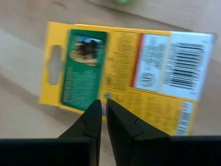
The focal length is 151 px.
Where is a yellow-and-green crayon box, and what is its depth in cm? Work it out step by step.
Location: (127, 74)
Endpoints: (43, 69), (202, 85)
Size in pixels = √((202 − 43)² + (85 − 69)²) = 160 px
Real size ≈ 11.4 cm
Distance from the camera = focal length × real size / size in pixels = 151 × 11.4 / 160 = 10.8 cm
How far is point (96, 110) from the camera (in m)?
0.086
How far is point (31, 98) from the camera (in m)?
0.152
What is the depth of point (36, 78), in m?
0.148
